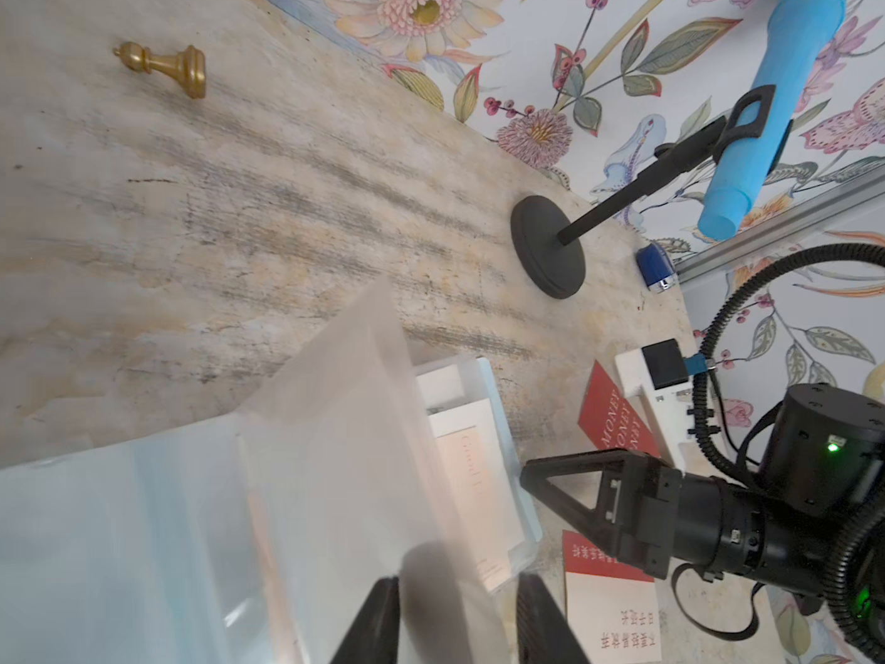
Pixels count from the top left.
Question: If I stand where the camera is, which way do I move my hand to go from the blue cylinder at (786, 54) to the red-and-white card at (611, 590), left or right?
Answer: left

Question: Which vertical edge of the frame is the closest one to the red-and-white card at (611, 590), right or left?
Answer: right

Question: To make the centring error on the blue cylinder at (786, 54) worse, should the camera be rotated left or right?
Answer: left

